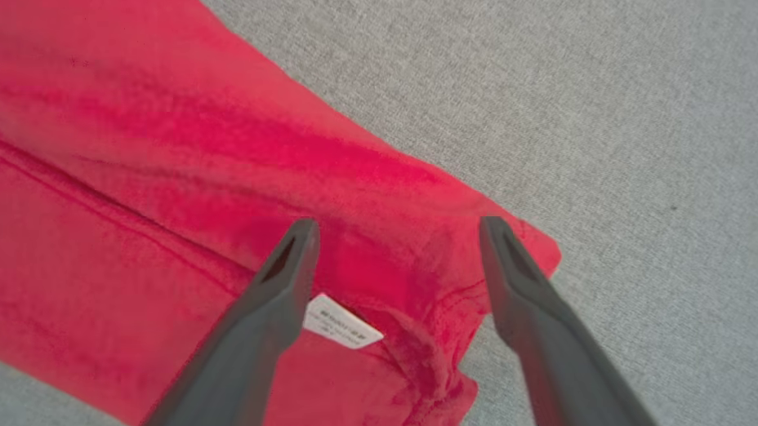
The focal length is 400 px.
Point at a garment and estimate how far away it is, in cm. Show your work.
Position in the image: (100, 157)
Edges: (45, 381), (236, 35)
Span in pixels = √((236 − 45)² + (381 − 35)²) = 395 px
Physical span ≈ 14.4 cm
Distance from the camera = focal length × physical span ÷ span in pixels = 400 × 14.4 ÷ 395 = 14.6 cm
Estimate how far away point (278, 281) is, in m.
0.084
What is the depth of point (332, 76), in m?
0.160
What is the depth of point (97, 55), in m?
0.129
